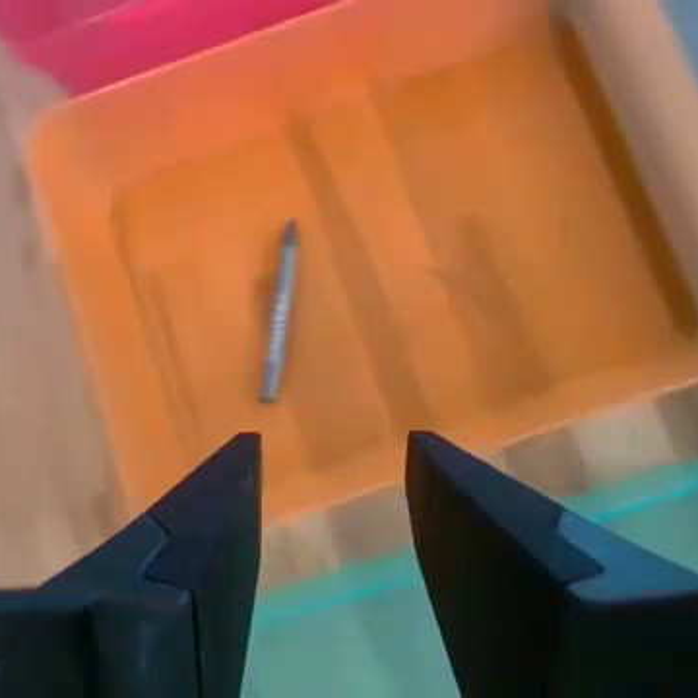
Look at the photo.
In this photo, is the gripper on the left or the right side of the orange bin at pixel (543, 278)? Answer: left
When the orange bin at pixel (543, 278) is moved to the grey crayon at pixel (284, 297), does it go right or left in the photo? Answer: left
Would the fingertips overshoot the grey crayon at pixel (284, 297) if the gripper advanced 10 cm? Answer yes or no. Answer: no
